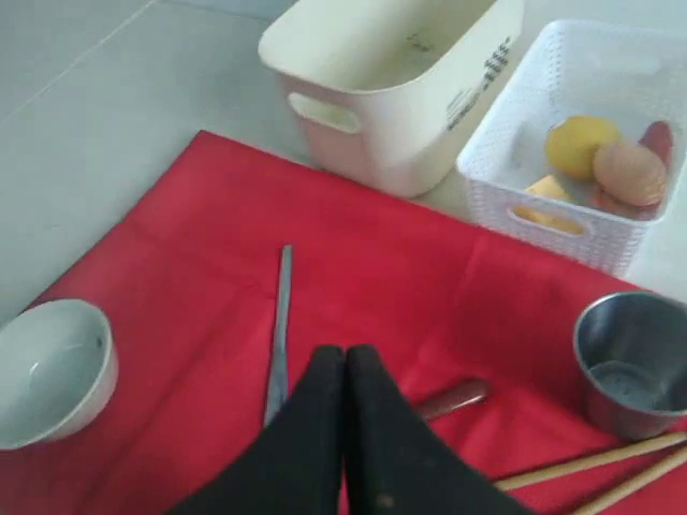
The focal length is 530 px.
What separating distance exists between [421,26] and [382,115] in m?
0.255

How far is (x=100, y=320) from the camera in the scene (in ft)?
1.466

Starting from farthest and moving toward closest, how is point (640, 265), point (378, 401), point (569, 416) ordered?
1. point (640, 265)
2. point (569, 416)
3. point (378, 401)

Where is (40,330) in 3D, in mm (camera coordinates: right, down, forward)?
(-265, 83, 470)

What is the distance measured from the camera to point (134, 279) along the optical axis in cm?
52.3

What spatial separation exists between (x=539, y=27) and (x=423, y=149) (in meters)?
0.218

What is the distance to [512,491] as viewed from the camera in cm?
34.0

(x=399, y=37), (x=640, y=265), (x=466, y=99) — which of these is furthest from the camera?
(x=399, y=37)

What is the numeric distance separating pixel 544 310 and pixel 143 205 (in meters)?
0.423

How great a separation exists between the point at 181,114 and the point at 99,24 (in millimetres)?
346

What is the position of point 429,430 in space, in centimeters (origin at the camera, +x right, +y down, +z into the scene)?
(1.4, 3.0, 8.2)

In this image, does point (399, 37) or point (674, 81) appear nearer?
point (674, 81)

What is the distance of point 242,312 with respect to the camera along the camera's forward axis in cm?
47.1

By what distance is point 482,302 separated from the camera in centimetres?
42.4

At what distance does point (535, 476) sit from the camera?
0.341 m

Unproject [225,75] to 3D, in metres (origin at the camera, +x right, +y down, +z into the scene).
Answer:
(-0.158, -0.220, 0.724)

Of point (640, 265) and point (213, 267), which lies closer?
point (640, 265)

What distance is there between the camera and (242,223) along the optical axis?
53.6 cm

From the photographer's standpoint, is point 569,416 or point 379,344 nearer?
point 569,416

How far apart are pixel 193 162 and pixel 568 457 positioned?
1.548 feet

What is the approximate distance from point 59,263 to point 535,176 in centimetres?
49.5

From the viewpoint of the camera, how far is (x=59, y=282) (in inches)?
21.26

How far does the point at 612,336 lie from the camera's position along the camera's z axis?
356 mm
